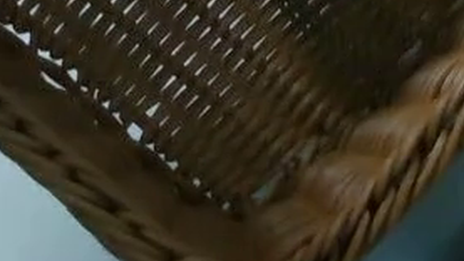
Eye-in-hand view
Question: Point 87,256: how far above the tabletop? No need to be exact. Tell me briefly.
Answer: It's 0 cm up.

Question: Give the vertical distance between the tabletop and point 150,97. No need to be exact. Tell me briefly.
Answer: It's 6 cm up.

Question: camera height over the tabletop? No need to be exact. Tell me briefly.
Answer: It's 40 cm up.

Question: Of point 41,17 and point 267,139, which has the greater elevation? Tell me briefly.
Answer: Point 41,17 is higher.

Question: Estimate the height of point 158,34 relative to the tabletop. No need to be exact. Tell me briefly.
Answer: Its height is 6 cm.

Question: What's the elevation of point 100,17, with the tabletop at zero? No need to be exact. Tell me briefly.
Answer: It's 7 cm up.

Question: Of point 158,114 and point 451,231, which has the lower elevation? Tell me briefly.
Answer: Point 451,231 is lower.

